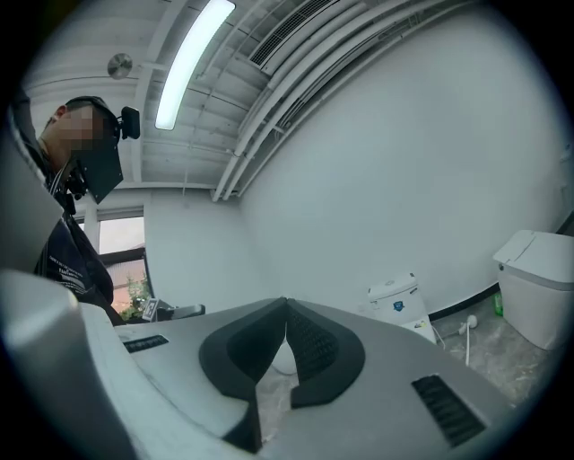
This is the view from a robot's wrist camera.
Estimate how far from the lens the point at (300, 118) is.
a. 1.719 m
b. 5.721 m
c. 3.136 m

a. 1.719 m

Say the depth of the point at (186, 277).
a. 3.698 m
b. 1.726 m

b. 1.726 m

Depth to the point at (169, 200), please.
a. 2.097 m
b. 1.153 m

a. 2.097 m

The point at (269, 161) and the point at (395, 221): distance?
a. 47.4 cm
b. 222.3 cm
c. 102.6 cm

b. 222.3 cm

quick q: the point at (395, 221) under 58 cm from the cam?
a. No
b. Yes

a. No

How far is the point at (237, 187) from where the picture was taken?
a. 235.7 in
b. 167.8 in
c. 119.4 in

c. 119.4 in

